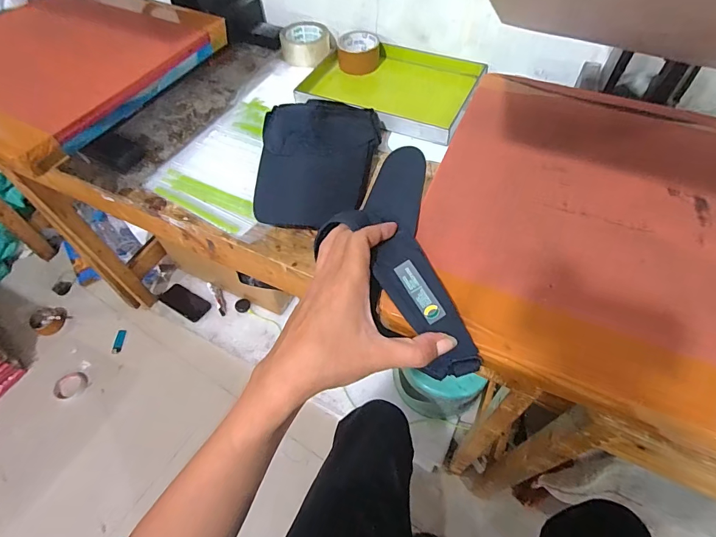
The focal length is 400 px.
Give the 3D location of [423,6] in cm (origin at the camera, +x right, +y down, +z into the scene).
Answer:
(12.0, -48.1, 73.2)

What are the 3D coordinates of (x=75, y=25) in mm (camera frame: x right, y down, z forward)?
(-476, -409, 673)

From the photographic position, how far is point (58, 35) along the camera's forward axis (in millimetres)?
658

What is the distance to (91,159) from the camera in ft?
2.21

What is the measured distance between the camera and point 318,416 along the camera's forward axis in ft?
3.65

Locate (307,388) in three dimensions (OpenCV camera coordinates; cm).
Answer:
(-4.0, 9.4, 31.4)

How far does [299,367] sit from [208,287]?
1.09 m

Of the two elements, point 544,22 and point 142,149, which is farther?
point 142,149

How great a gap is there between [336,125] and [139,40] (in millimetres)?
472

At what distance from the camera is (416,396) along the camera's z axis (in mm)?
1037

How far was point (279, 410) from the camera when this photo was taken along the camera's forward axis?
313 millimetres

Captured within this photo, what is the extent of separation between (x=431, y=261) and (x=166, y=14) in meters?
0.81

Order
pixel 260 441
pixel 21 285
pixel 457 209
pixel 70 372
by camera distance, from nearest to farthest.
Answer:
pixel 260 441
pixel 457 209
pixel 70 372
pixel 21 285

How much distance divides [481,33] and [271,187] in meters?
0.49

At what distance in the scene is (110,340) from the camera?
4.169ft

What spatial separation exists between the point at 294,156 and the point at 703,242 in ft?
1.55

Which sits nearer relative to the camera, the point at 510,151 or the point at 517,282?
the point at 517,282

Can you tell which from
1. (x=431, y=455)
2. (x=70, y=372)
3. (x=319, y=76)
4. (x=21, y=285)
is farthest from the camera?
(x=21, y=285)

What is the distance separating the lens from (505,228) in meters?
0.37

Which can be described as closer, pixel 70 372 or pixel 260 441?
pixel 260 441

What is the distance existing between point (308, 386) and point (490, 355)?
0.476ft

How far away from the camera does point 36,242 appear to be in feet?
4.73

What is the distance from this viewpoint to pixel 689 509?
837 mm
